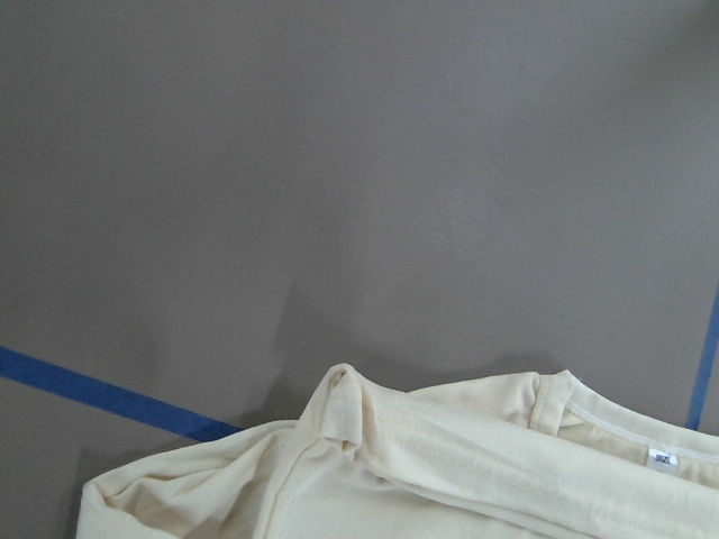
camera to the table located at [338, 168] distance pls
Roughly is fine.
About 24 cm
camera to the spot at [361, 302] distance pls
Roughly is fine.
About 24 cm
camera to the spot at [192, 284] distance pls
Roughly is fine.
About 21 cm
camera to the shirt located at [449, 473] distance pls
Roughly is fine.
About 23 cm
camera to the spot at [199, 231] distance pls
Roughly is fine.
About 21 cm
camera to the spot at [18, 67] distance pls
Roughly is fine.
About 20 cm
